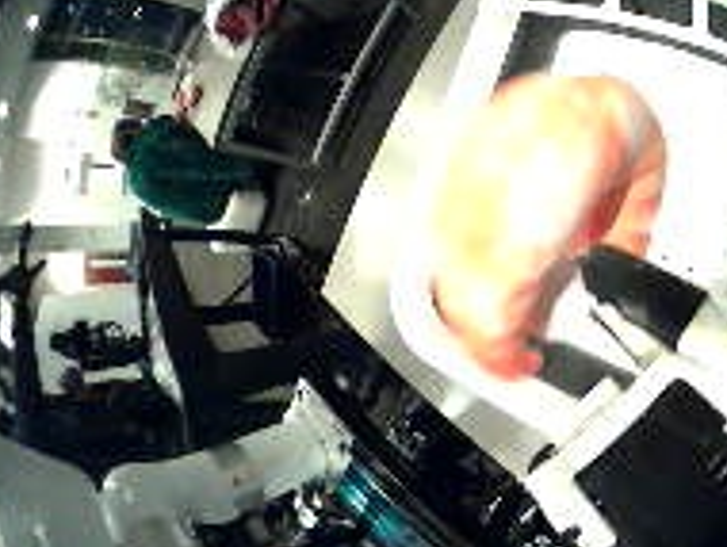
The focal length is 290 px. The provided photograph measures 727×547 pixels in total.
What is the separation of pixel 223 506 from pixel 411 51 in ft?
5.459

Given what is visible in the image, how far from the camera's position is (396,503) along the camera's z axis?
325 millimetres

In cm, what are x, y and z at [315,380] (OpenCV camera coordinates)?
(-7.9, 16.5, 44.3)

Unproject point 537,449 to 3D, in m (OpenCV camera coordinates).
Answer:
(0.182, 0.199, 0.247)

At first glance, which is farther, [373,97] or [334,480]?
[373,97]

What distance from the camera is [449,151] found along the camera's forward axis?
197mm

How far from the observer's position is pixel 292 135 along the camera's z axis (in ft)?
5.936

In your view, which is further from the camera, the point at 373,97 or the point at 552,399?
the point at 373,97

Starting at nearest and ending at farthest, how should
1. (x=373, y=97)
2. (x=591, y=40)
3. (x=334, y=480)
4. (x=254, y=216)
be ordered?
(x=591, y=40) → (x=334, y=480) → (x=373, y=97) → (x=254, y=216)

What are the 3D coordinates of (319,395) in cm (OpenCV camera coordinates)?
(-7.2, 18.1, 42.1)

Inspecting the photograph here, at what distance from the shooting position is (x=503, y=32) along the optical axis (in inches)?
6.66

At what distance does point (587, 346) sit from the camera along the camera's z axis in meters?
0.200

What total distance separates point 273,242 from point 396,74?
3.231 ft

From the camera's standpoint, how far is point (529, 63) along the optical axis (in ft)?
0.648

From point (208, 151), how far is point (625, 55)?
1845mm

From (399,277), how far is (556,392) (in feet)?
0.473

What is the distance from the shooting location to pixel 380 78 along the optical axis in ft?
4.304

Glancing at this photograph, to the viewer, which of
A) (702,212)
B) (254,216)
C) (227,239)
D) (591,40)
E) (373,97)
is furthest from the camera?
(254,216)

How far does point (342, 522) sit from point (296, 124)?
1.985 meters

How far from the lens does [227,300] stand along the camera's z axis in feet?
4.713

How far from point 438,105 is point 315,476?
1.803 feet

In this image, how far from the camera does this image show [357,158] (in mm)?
1406

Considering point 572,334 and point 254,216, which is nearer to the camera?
point 572,334
